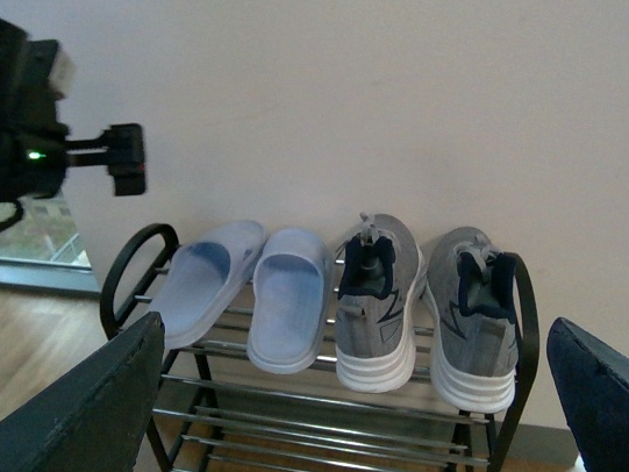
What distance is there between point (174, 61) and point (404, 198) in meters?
0.34

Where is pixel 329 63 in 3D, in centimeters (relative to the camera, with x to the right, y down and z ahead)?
(1.8, -20.5, 54.3)

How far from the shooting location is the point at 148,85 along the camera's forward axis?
59.5 cm

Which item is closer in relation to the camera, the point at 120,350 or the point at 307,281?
the point at 120,350

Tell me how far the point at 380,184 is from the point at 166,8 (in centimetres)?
33.7

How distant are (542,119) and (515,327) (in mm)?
254

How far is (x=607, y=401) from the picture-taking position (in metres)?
0.08

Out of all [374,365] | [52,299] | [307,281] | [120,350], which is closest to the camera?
[120,350]

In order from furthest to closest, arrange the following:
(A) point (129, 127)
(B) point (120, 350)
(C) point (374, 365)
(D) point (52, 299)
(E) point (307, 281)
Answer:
(D) point (52, 299), (E) point (307, 281), (C) point (374, 365), (A) point (129, 127), (B) point (120, 350)

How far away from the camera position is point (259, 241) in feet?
2.16

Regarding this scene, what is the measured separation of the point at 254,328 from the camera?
0.55 m

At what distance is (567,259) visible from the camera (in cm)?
61.8

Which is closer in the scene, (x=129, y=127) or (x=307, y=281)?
(x=129, y=127)

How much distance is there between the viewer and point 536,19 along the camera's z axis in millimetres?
483

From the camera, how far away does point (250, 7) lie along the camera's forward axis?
1.718 ft

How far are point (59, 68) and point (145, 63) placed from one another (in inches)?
11.03

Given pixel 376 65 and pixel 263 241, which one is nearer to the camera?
pixel 376 65

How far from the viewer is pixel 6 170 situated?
0.951 ft

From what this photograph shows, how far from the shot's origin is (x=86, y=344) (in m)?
1.28

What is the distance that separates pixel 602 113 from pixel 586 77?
0.05 metres

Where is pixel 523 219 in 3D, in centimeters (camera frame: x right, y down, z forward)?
(27.4, -2.2, 60.0)

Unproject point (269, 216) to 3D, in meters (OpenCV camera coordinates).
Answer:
(-0.065, -0.028, 0.666)

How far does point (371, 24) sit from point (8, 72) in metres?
0.37
